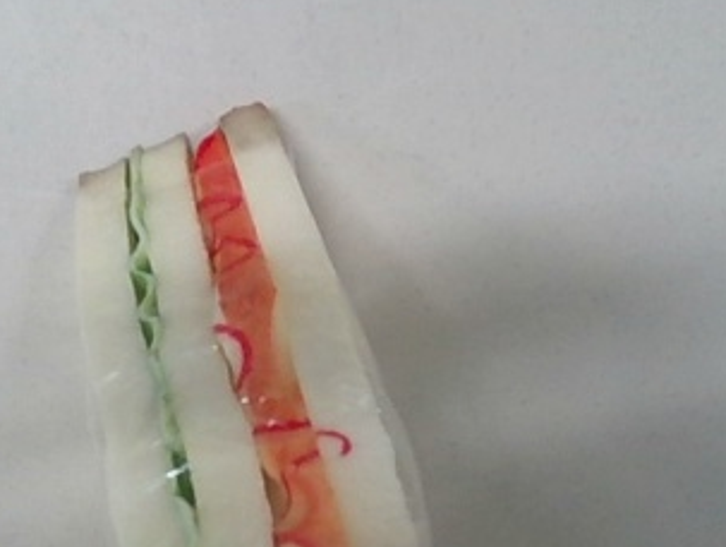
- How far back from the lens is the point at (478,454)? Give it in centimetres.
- 23.3 centimeters
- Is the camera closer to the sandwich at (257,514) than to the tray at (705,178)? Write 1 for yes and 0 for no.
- 1
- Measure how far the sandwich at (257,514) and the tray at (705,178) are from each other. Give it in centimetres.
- 14.6 centimeters
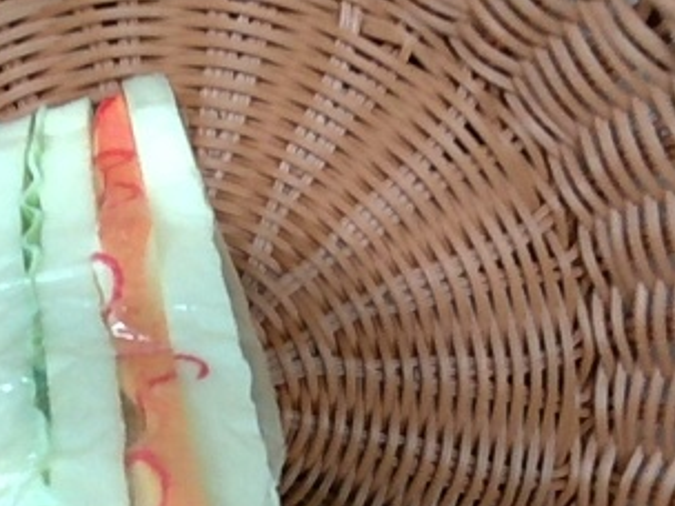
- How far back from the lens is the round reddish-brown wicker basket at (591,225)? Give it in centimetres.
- 22.5 centimeters
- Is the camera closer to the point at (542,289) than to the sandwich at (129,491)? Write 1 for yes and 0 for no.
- 0
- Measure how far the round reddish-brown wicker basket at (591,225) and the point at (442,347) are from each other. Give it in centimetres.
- 4.8 centimeters
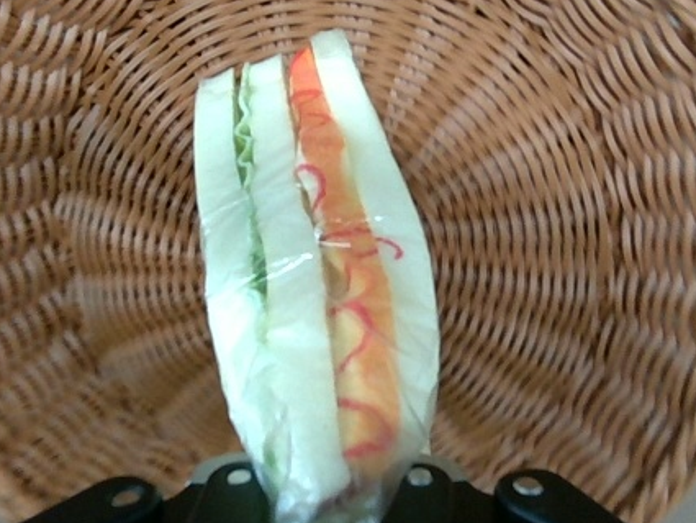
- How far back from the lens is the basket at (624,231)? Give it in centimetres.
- 23.3 centimeters
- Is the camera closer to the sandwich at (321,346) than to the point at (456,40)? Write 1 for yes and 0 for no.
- 1
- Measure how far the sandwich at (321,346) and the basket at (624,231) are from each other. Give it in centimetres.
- 15.0 centimeters
